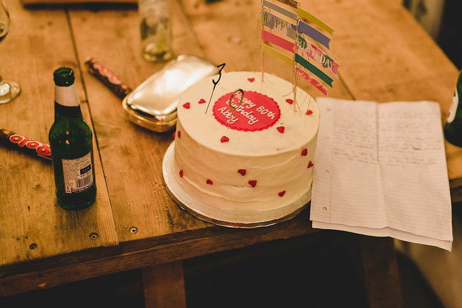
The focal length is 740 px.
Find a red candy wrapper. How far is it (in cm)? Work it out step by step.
Location: (108, 77)
Endpoints: (86, 60), (127, 94)
Span in pixels = √((127 - 86)² + (94 - 60)²) = 53 px
Real span ≈ 9.8 cm
Depth = focal length × real span / span in pixels = 740 × 9.8 / 53 = 136.8 cm
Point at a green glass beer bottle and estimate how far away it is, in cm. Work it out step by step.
Location: (71, 146)
Endpoints: (62, 67), (77, 209)
Span in pixels = √((77 - 62)² + (209 - 67)²) = 143 px
Real span ≈ 20.7 cm
Depth = focal length × real span / span in pixels = 740 × 20.7 / 143 = 107.1 cm
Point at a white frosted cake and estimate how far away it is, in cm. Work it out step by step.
Location: (245, 142)
Endpoints: (175, 145), (315, 140)
Span in pixels = √((315 - 175)² + (145 - 140)²) = 140 px
Real span ≈ 20.9 cm
Depth = focal length × real span / span in pixels = 740 × 20.9 / 140 = 110.5 cm
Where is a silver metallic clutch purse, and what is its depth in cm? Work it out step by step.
Location: (165, 93)
Endpoints: (132, 121), (205, 59)
Span in pixels = √((205 - 132)² + (121 - 59)²) = 96 px
Real span ≈ 16.5 cm
Depth = focal length × real span / span in pixels = 740 × 16.5 / 96 = 127.2 cm
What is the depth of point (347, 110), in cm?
134.8
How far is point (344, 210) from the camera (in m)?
1.145
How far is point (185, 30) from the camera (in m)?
1.559
